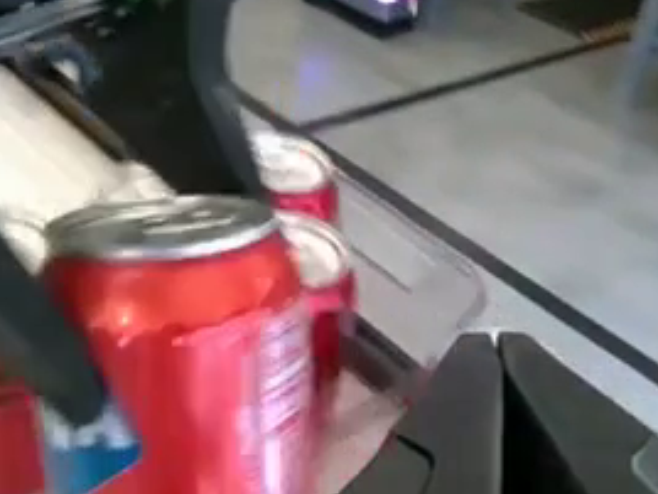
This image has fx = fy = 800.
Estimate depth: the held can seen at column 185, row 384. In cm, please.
17.7
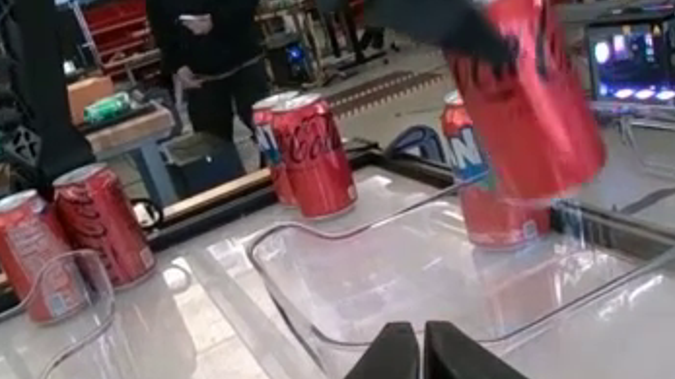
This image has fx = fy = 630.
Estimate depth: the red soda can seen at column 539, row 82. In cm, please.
34.9
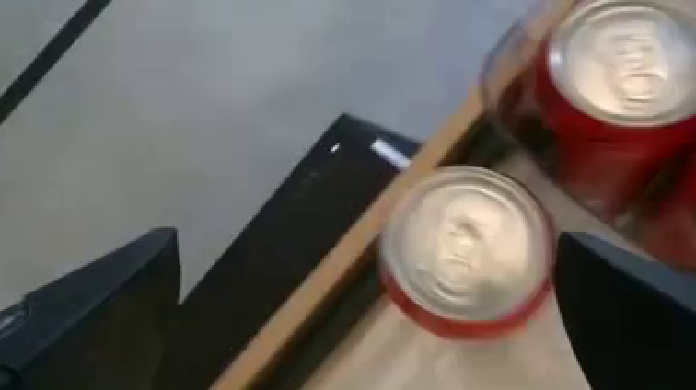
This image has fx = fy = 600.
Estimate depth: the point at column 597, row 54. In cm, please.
21.3
